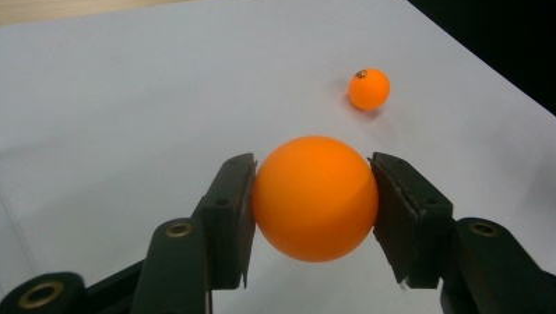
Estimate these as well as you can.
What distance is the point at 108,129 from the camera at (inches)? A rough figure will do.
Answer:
9
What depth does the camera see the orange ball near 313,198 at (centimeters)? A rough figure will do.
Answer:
7
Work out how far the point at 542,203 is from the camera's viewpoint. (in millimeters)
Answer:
312
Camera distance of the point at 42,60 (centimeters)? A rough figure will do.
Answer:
24
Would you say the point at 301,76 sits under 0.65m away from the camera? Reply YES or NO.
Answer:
YES
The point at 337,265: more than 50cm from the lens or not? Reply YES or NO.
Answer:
NO
